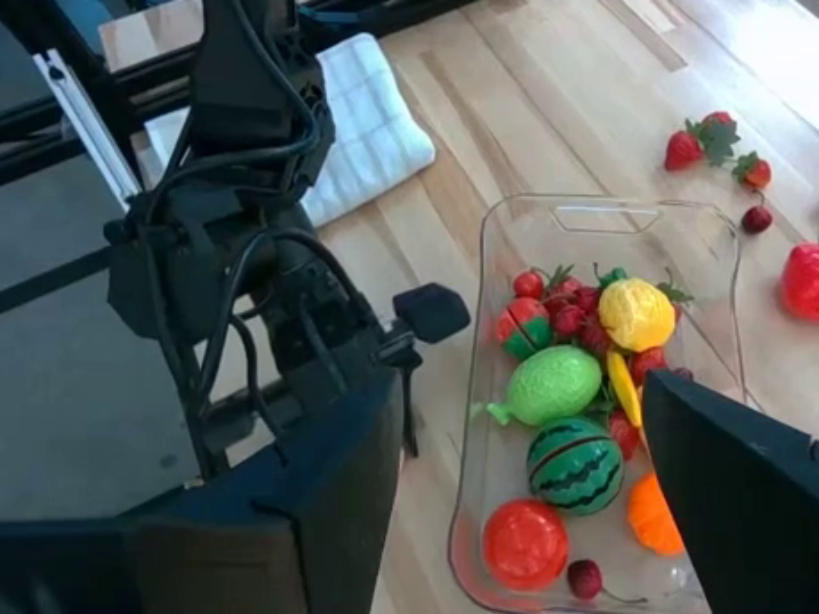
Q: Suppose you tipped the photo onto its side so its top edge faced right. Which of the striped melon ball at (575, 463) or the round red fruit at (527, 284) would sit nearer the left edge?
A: the striped melon ball
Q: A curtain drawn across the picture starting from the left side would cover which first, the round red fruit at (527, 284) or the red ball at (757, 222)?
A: the round red fruit
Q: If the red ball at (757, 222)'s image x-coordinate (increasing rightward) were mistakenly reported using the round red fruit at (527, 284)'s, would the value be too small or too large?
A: too small
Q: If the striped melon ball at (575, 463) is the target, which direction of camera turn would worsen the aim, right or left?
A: left
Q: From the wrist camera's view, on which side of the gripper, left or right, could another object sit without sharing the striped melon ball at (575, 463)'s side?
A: left
